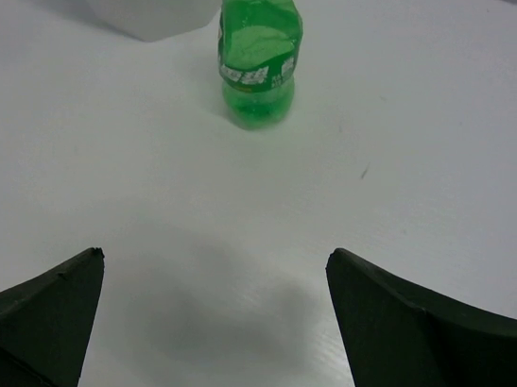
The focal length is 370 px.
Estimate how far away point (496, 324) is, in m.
0.075
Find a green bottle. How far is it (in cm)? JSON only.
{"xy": [262, 24], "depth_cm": 22.5}
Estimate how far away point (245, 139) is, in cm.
33.4
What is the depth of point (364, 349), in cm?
11.4
